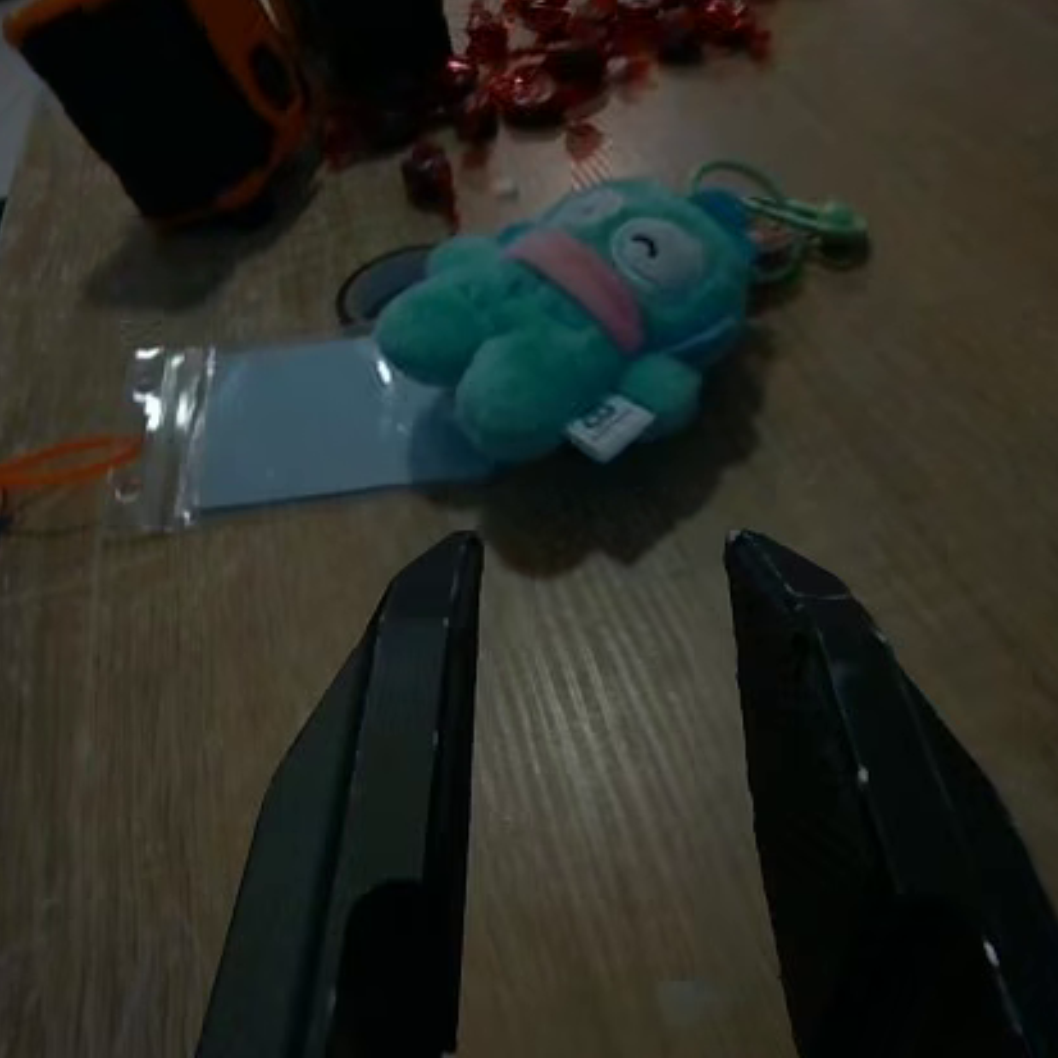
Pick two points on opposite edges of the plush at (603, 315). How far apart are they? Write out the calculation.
True size ≈ 9.3 cm
Edge pixels: (396, 364), (750, 281)
Size in pixels = sqrt((750 - 396)^2 + (364 - 281)^2) = 364 px
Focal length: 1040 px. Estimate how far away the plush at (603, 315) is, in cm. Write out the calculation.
Depth = focal length * true size / size in pixels = 1040 * 9.3 / 364 = 26.6 cm
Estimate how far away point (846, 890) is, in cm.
7.5
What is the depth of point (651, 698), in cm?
21.5
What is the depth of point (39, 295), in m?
0.375
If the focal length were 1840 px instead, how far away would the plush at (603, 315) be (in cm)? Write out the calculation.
Depth = focal length * true size / size in pixels = 1840 * 9.3 / 364 = 47.0 cm
